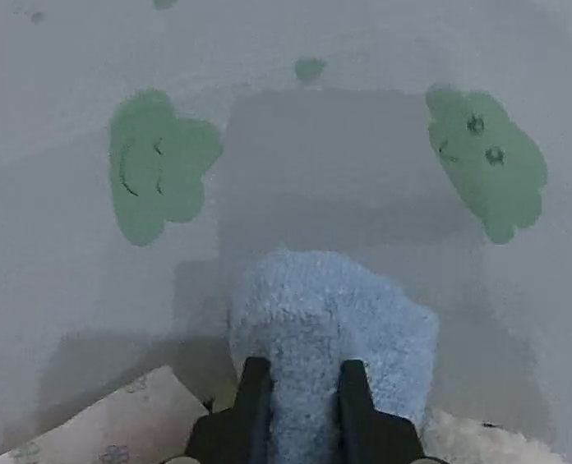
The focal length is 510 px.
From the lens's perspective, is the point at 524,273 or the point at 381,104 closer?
the point at 524,273

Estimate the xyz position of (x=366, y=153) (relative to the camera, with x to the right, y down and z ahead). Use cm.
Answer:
(3.0, -2.9, 18.6)

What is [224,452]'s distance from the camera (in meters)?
0.084

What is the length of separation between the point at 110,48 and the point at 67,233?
0.083m

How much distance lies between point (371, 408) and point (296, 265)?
0.049 metres

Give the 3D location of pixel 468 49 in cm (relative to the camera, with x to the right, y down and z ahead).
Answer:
(7.9, -8.0, 20.0)

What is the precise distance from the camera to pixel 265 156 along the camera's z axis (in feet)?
0.610

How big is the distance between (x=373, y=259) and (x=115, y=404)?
9.7cm

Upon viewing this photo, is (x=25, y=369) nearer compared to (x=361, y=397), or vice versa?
(x=361, y=397)

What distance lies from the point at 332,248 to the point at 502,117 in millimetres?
91

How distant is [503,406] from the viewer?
155 millimetres

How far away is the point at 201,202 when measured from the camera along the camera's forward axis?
18.1 cm

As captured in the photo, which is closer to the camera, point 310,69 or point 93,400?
point 93,400

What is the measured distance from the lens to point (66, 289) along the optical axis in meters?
0.172

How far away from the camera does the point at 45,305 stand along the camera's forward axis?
170 mm

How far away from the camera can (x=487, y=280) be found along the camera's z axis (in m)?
0.170

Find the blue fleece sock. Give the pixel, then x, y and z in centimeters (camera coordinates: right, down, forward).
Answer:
(334, 319), at (1.3, 2.3, 12.9)

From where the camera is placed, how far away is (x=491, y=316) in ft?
0.543
